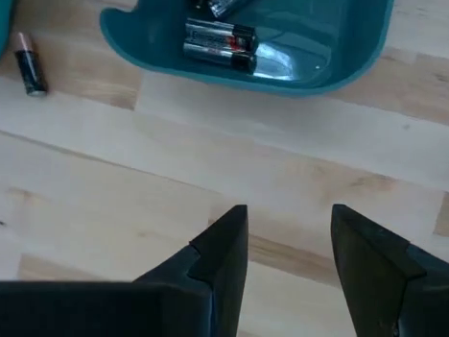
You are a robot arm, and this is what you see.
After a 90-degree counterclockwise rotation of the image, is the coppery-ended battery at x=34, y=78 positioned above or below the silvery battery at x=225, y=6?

below

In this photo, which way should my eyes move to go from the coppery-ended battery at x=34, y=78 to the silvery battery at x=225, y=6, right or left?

right

